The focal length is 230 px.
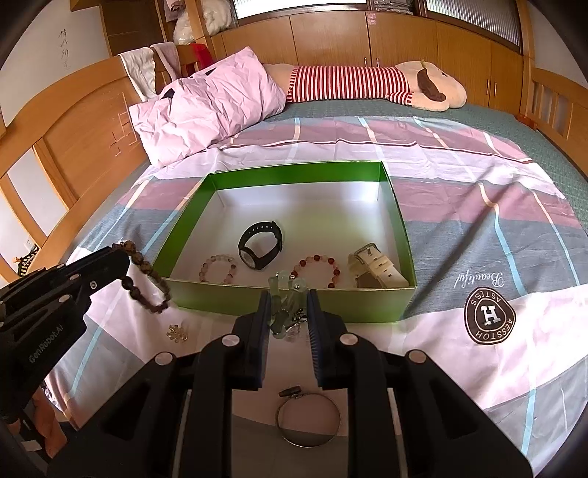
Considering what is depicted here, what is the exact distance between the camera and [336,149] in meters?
0.486

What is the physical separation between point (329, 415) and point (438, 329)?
14.3 cm

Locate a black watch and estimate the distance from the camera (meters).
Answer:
(260, 243), 0.322 meters

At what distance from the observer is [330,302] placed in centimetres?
19.1

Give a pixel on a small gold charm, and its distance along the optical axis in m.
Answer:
(176, 333), 0.241 m

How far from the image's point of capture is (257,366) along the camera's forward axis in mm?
69

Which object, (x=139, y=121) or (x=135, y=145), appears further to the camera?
(x=135, y=145)

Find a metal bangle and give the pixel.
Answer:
(308, 423)

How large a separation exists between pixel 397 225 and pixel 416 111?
2.430 feet

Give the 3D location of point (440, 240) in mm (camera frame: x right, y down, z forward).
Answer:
(210, 1, 268)

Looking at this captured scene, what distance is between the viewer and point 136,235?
0.389m

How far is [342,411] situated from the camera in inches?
6.34

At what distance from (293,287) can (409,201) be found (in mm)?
299

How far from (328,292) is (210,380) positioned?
13.3 cm

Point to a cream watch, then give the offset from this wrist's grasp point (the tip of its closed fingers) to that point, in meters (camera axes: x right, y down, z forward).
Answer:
(379, 270), offset (0.079, -0.010, 0.063)

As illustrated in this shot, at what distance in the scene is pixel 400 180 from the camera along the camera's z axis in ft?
1.225

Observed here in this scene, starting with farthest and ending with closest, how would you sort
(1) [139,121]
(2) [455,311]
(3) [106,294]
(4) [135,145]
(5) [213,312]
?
(4) [135,145], (1) [139,121], (3) [106,294], (5) [213,312], (2) [455,311]

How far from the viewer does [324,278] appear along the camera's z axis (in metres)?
0.265

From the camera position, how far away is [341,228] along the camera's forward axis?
12.42 inches

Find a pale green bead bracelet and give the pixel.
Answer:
(284, 305)

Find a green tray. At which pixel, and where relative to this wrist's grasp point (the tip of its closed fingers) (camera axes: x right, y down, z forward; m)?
[398, 228], offset (0.114, -0.048, 0.094)

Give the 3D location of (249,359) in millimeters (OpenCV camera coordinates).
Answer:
(-15, 42, 71)

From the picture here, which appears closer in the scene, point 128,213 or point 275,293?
point 275,293
